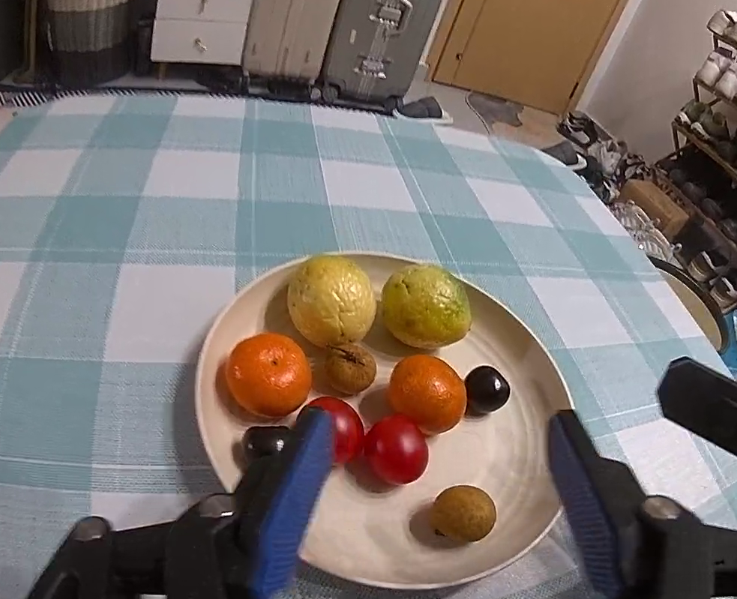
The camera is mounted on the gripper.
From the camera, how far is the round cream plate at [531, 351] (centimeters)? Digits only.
30.7

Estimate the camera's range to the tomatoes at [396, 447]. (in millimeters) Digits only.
222

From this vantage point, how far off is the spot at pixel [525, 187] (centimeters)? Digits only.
55.7

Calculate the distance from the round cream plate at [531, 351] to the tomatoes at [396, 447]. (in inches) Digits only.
5.4

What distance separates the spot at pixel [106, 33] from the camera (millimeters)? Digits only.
1490

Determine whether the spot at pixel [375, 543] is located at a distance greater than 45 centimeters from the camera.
No.

